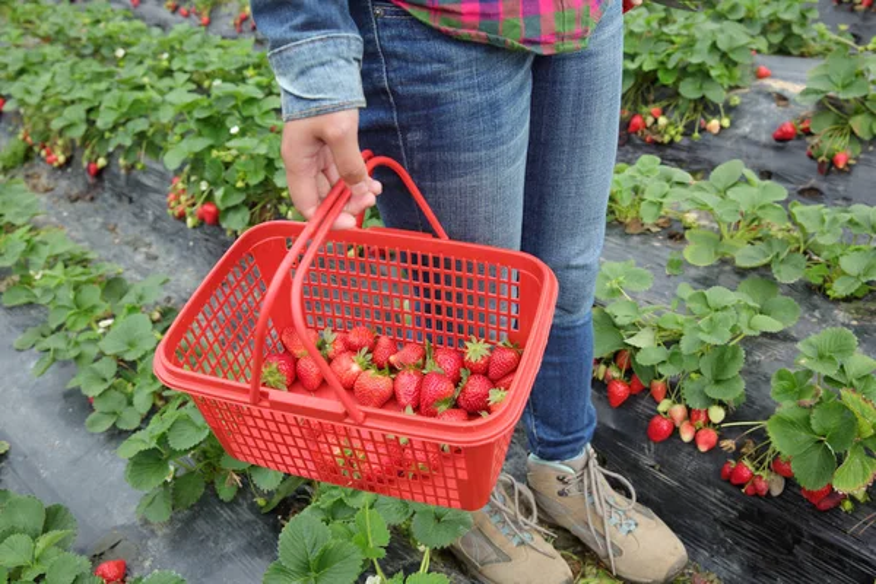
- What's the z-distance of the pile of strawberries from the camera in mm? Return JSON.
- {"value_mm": 952}
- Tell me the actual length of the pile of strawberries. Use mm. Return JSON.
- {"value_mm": 221}
